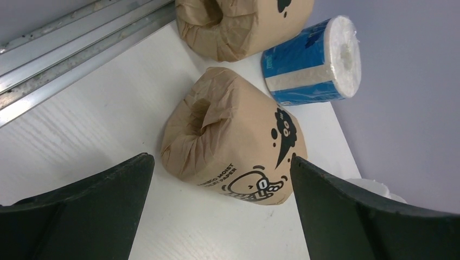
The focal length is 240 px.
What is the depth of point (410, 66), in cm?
37.6
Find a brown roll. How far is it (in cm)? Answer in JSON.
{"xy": [230, 29], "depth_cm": 21.9}
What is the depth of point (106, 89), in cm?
20.9
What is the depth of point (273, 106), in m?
0.218
